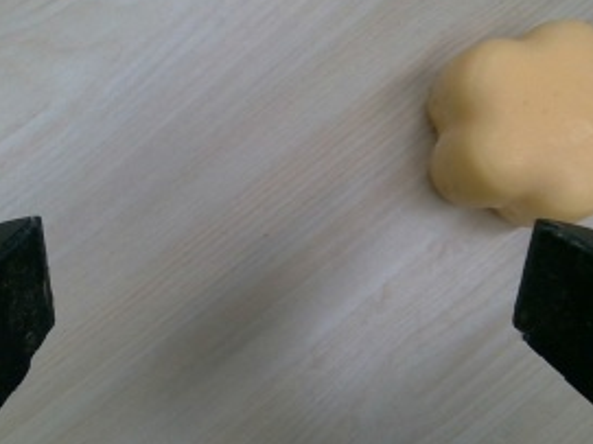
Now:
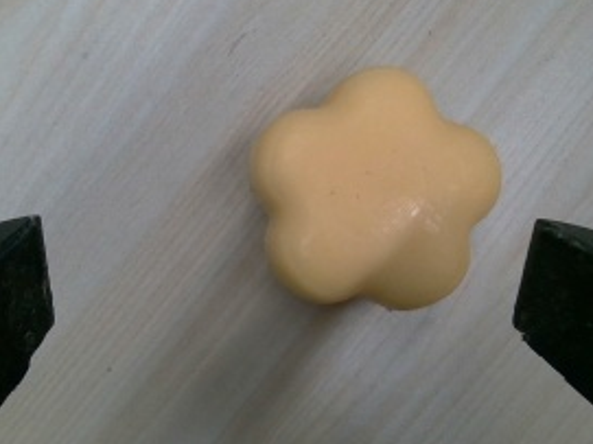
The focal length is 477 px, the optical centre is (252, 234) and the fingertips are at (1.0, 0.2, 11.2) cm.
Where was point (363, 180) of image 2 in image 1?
[550, 99]
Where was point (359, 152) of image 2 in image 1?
[550, 77]
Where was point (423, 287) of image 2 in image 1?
[582, 197]
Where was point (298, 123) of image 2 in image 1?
[500, 47]
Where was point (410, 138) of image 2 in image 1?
[591, 76]
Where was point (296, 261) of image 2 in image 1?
[482, 152]
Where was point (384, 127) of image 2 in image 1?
[571, 63]
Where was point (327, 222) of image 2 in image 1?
[516, 125]
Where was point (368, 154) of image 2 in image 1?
[557, 80]
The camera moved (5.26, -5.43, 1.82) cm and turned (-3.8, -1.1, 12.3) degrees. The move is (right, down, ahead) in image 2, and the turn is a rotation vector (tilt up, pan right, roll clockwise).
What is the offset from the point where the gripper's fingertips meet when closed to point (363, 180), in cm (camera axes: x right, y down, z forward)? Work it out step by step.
Match in image 1: (550, 99)
Lens distortion: small
Corrected for the turn = (550, 99) rotated by (3.8, 1.1, -12.3) degrees = (530, -2)
Shift in y = -2 - 180 = -182 px
Pixels from centre = -2 - 234 = -236 px
Depth = (focal length · move down - pixels from centre · move ahead) / shift = (477 · (-5.43) - (-236) · 1.82) / (-182) = (-2590.11 - (-429.52)) / (-182) = -2160.59 / (-182) = 11.9 cm
Right of the camera = (x - centre x) · depth / focal length = (363 - 252) · 11.9 / 477 = 2.8 cm
Down from the camera = (y - centre y) · depth / focal length = (180 - 234) · 11.9 / 477 = -1.3 cm
Offset = (right, down, depth) - fingertips = (2.8, -1.3, 11.9) - (1.0, 0.2, 11.2) = (1.8, -1.5, 0.7) cm
Between the fingers? maybe
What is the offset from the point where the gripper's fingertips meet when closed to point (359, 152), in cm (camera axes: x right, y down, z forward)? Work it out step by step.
Match in image 1: (550, 77)
Lens distortion: small
Corrected for the turn = (550, 77) rotated by (3.8, 1.1, -12.3) degrees = (526, -25)
Shift in y = -25 - 152 = -177 px
Pixels from centre = -25 - 234 = -259 px
Depth = (focal length · move down - pixels from centre · move ahead) / shift = (477 · (-5.43) - (-259) · 1.82) / (-177) = (-2590.11 - (-471.38)) / (-177) = -2118.73 / (-177) = 12.0 cm
Right of the camera = (x - centre x) · depth / focal length = (359 - 252) · 12.0 / 477 = 2.7 cm
Down from the camera = (y - centre y) · depth / focal length = (152 - 234) · 12.0 / 477 = -2.1 cm
Offset = (right, down, depth) - fingertips = (2.7, -2.1, 12.0) - (1.0, 0.2, 11.2) = (1.7, -2.3, 0.8) cm
Between the fingers? no
